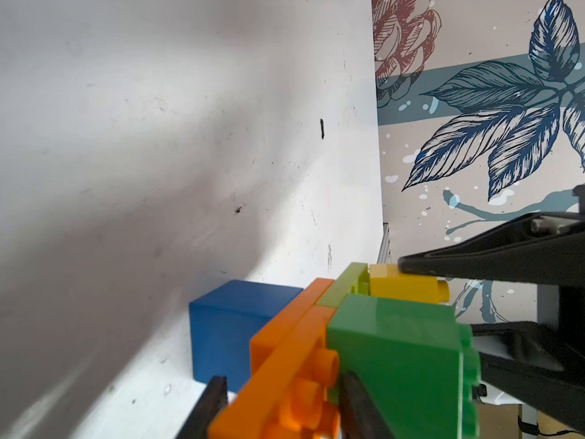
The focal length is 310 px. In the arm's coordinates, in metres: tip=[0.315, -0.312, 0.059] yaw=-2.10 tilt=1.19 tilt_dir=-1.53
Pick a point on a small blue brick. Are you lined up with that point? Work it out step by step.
Small blue brick: at (229, 314)
Going straight down, the gripper lands at: (281, 386)
Gap right in the image ≈ 0.013 m (as if seen from straight overhead; perspective puts the point's pixel left of the landing spot)
Gap up in the image ≈ 0.014 m
Image right, in the arm's axes = (cos(yaw), sin(yaw)) = (cos(-2.10), sin(-2.10)) = (-0.505, -0.863)
Image up, in the arm's axes = (-sin(yaw), cos(yaw)) = (0.863, -0.505)
Move = gap right * image right + gap up * image up = 0.013 * (-0.505, -0.863) + 0.014 * (0.863, -0.505) = (0.006, -0.018) m
Goal = tip + move = (0.315, -0.312) + (0.006, -0.018) = (0.321, -0.330) m
Distance to move = sqrt(0.006^2 + (-0.018)^2) = 0.019 m
Lined up (within 0.02 m)? 0.019 < 0.02, so yes
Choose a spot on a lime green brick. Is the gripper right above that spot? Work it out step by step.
Lime green brick: at (353, 282)
Going straight down, the gripper lands at: (281, 386)
Gap right in the image ≈ 0.048 m
Gap up in the image ≈ 0.023 m
Image right, in the arm's axes = (cos(yaw), sin(yaw)) = (cos(-2.10), sin(-2.10)) = (-0.505, -0.863)
Image up, in the arm's axes = (-sin(yaw), cos(yaw)) = (0.863, -0.505)
Move = gap right * image right + gap up * image up = 0.048 * (-0.505, -0.863) + 0.023 * (0.863, -0.505) = (-0.004, -0.053) m
Goal = tip + move = (0.315, -0.312) + (-0.004, -0.053) = (0.311, -0.365) m
Distance to move = sqrt((-0.004)^2 + (-0.053)^2) = 0.053 m
Lined up (within 0.02 m)? 0.053 >= 0.02, so no
